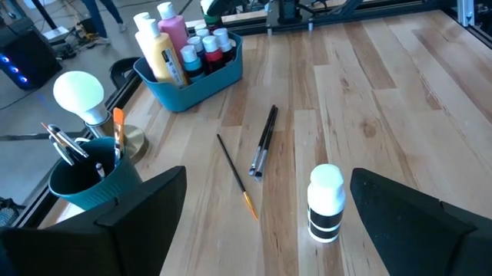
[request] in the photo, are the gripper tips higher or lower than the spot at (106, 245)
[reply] higher
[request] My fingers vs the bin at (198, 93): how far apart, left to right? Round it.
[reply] 11 cm left
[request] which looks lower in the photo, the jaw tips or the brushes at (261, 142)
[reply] the jaw tips
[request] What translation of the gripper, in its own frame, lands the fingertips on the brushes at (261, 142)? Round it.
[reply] 1 cm right; 8 cm down; 27 cm forward
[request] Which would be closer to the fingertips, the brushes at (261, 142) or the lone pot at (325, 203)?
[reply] the lone pot
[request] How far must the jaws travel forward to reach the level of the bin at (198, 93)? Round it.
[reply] 39 cm
